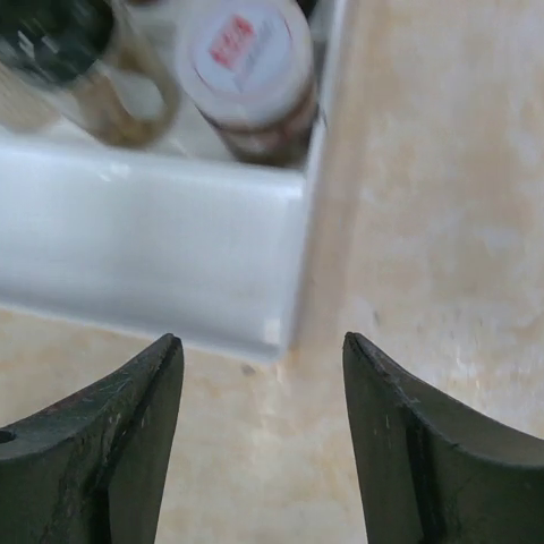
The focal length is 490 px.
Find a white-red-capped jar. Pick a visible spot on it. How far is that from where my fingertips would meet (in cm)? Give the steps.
Where the fingertips would meet: pixel (262, 343), depth ≈ 14.9 cm
White-red-capped jar: pixel (244, 53), depth ≈ 21.4 cm
Ahead = object depth − fingertip depth = 21.4 − 14.9 = 6.5 cm
Right of the fingertips ≈ -1.0 cm
Down from the fingertips ≈ -11.7 cm
Distance = √(ahead² + right² + down²) = √(6.5² + (-1.0)² + (-11.7)²) = 13.4 cm
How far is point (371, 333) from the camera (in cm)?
29.7
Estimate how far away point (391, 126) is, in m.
0.303
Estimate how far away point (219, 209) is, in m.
0.313
